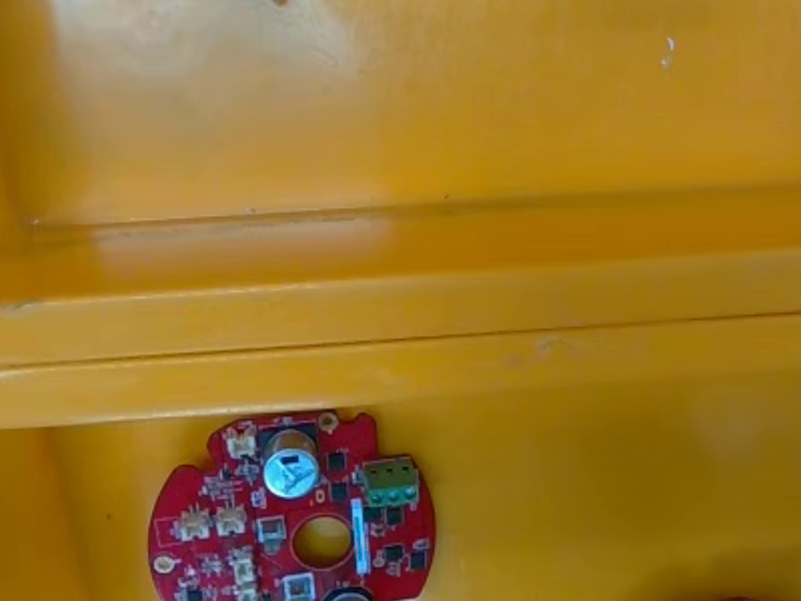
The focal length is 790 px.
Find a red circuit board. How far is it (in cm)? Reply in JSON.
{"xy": [201, 537], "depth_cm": 24.7}
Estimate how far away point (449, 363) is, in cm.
18.0
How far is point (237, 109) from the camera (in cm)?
22.1
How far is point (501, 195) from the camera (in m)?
0.232
